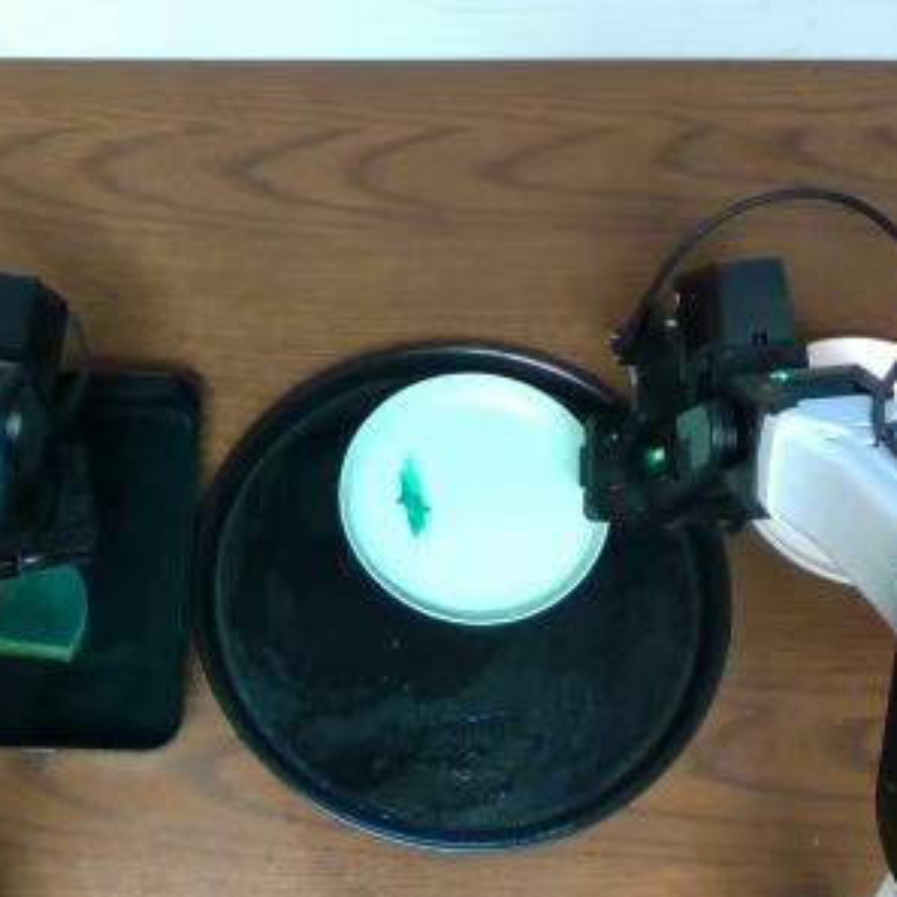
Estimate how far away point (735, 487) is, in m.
0.704
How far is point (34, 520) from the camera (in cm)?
78.7
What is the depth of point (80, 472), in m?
0.826
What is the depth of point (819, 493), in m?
0.623
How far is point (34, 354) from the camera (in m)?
0.738
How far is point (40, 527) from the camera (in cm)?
80.5
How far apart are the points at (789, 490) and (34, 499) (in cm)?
39.2
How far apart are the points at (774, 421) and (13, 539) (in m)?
0.411
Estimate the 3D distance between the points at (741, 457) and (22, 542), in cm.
39.6
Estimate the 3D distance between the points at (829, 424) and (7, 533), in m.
0.429
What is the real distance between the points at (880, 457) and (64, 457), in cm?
45.0
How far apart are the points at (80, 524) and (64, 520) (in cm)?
0.9
